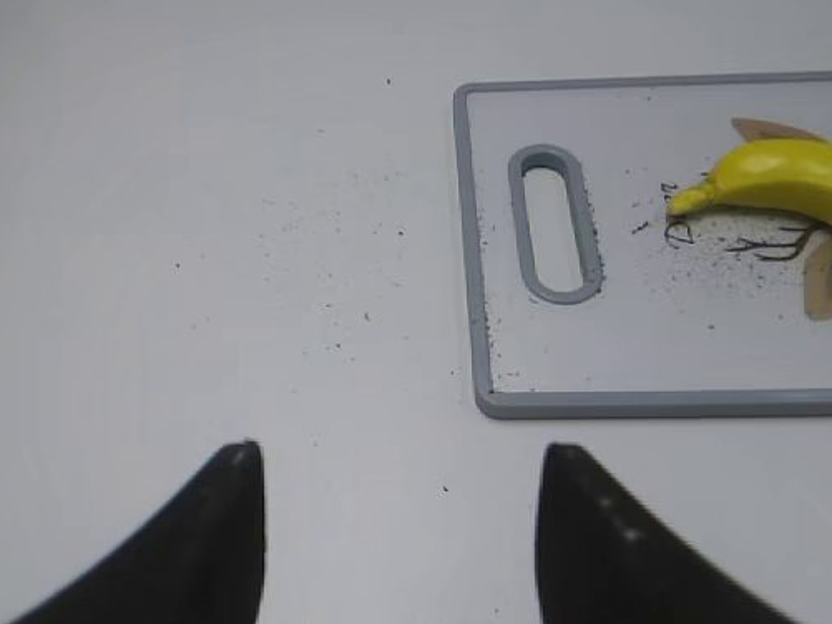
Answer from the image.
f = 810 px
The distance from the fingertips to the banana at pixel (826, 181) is 36.2 centimeters.
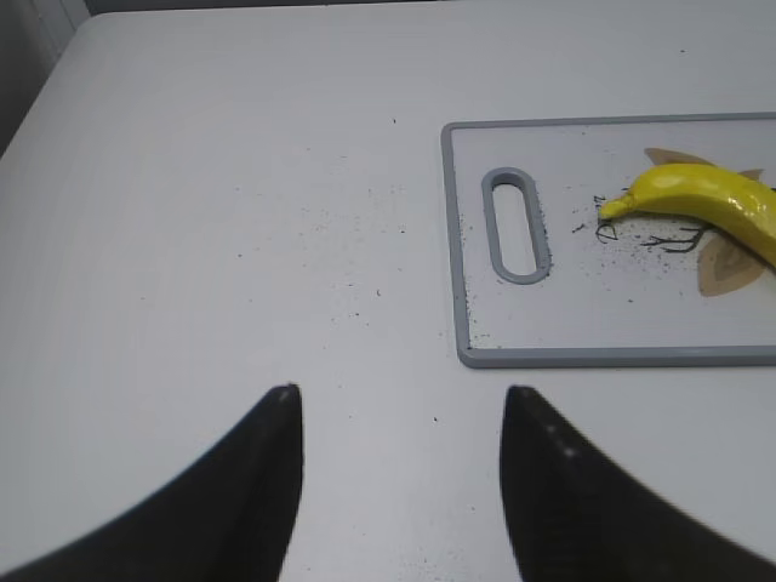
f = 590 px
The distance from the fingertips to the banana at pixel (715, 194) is 36.2 centimeters.
